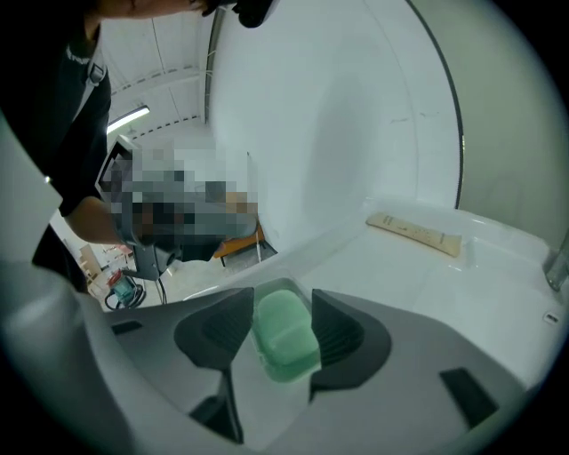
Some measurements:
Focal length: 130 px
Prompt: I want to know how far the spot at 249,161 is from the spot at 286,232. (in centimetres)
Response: 73.5 cm

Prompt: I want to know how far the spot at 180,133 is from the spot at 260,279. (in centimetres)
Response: 425.1 cm

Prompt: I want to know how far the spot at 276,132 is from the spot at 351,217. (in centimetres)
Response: 60.2 cm

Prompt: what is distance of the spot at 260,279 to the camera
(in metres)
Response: 0.208 m

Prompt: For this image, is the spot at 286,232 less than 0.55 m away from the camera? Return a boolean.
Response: false

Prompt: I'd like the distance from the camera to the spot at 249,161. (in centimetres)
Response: 113.7 cm

